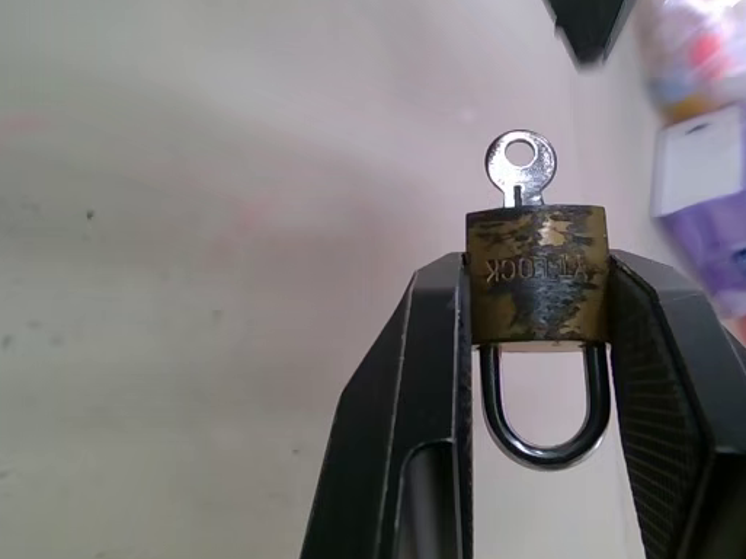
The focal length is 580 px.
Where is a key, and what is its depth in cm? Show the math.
Pixel: (521, 165)
Endpoints: (521, 130), (521, 204)
Span in the image = 204 - 130 = 74 px
True span ≈ 1.3 cm
Depth = focal length × true span / span in the image = 580 × 1.3 / 74 = 10.2 cm
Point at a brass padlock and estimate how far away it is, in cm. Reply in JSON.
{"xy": [538, 275], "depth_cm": 8.9}
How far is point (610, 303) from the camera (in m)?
0.089
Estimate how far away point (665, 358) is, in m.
0.066
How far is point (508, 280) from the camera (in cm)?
9.0
